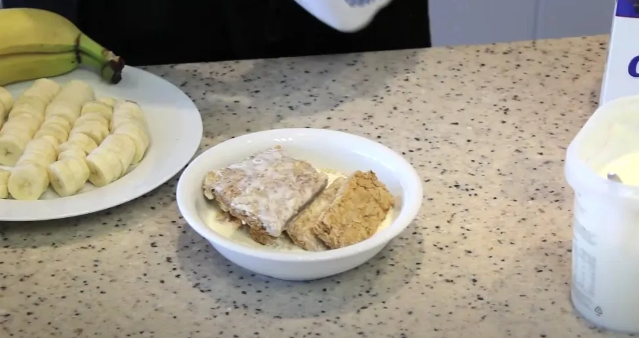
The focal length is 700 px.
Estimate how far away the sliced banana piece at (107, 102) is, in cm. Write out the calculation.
Opposite edges: (97, 99), (113, 107)
Actual size ≈ 2.3 cm
Size in the image = sqrt((113 - 97)^2 + (107 - 99)^2) = 18 px
Depth = focal length * actual size / size in the image = 700 * 2.3 / 18 = 89.4 cm
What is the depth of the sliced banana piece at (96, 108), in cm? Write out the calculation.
Opposite edges: (82, 107), (112, 113)
Actual size ≈ 3.8 cm
Size in the image = sqrt((112 - 82)^2 + (113 - 107)^2) = 31 px
Depth = focal length * actual size / size in the image = 700 * 3.8 / 31 = 85.8 cm
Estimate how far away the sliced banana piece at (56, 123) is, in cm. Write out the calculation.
Opposite edges: (40, 125), (71, 125)
Actual size ≈ 3.7 cm
Size in the image = 71 - 40 = 31 px
Depth = focal length * actual size / size in the image = 700 * 3.7 / 31 = 83.5 cm
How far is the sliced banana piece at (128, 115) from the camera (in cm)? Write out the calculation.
Opposite edges: (111, 122), (146, 122)
Actual size ≈ 4.3 cm
Size in the image = 146 - 111 = 35 px
Depth = focal length * actual size / size in the image = 700 * 4.3 / 35 = 86.0 cm
